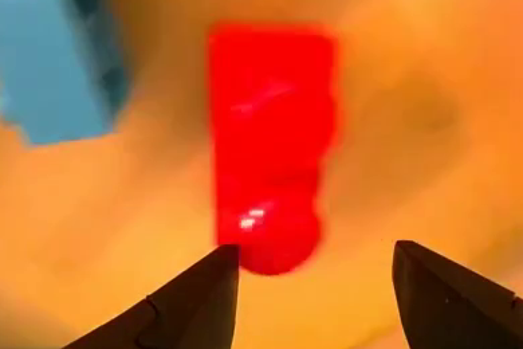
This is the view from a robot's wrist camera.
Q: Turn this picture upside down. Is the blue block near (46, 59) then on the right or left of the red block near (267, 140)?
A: Right.
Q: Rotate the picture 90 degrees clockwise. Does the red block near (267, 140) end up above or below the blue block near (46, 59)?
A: Below.
